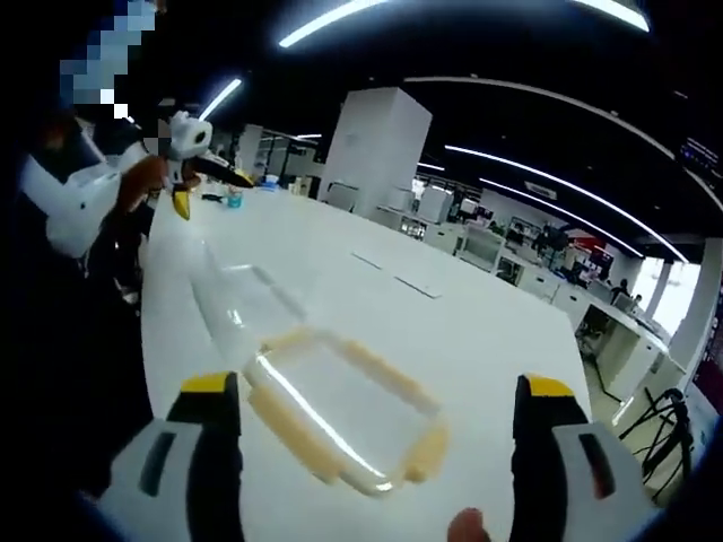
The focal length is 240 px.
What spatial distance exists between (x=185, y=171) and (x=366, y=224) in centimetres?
103.1

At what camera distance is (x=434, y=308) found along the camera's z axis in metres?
0.50

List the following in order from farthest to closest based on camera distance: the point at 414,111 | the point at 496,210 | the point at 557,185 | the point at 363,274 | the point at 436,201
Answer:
the point at 496,210 > the point at 557,185 > the point at 414,111 > the point at 436,201 > the point at 363,274

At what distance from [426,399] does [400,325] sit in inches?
6.33

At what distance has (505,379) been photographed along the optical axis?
31.1 centimetres

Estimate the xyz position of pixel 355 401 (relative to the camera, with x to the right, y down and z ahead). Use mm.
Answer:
(-19, 132, 224)

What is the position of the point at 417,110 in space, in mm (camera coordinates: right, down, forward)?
(686, -2602, 3056)

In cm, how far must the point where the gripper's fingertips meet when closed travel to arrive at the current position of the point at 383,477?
11.6

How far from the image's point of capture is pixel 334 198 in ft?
6.71

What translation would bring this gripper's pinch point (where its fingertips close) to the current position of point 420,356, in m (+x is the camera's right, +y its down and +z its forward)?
(0.057, 0.063, 0.202)

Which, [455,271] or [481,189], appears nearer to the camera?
[455,271]

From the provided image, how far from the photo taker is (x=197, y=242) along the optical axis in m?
0.46

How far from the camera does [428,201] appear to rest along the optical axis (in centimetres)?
263.8

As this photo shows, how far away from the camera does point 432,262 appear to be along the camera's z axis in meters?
0.87

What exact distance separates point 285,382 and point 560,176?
17.106 feet

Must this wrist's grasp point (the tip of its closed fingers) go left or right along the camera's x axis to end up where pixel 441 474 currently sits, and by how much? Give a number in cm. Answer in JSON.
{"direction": "right", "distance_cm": 5.1}

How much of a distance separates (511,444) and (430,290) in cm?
43.3

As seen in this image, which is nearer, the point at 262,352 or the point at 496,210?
the point at 262,352

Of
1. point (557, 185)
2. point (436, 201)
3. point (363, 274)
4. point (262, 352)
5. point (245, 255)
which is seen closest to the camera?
point (262, 352)

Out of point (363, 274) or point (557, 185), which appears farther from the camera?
point (557, 185)

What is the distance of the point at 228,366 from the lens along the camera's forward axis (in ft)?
0.69

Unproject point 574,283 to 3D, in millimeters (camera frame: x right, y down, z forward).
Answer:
(2445, 108, 2143)

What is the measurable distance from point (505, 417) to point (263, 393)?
0.29 metres

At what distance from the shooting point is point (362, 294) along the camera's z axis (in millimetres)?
472

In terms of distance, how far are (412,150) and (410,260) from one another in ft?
10.66

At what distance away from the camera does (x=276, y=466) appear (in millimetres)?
130

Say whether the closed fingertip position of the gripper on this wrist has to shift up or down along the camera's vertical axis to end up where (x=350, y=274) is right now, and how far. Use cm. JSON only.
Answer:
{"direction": "up", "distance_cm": 5.6}
